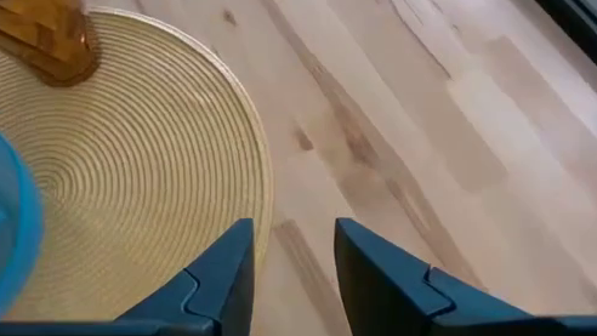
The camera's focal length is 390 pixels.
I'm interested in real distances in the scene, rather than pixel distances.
So how far is the spot at pixel [205, 289] from the spot at pixel [17, 96]? No need to be exact. -> 35 cm
Who's farther from the camera here, the spot at pixel [386, 206] or the spot at pixel [211, 0]? -> The spot at pixel [211, 0]
How far off is the spot at pixel [38, 10] from the spot at pixel [386, 206]? No need to be exact. -> 28 cm
Estimate the camera's range to the spot at pixel [17, 96]. No need to be exact. -> 32 cm
Along the viewing direction, how far away is the spot at pixel [496, 47]? No need to be exact. -> 38 cm
Estimate the distance from the camera to the spot at pixel [38, 10]. No need to be exact. -> 24 cm
Estimate the true distance between the spot at pixel [496, 47] and the spot at pixel [52, 184]. No need to be exact. -> 40 cm
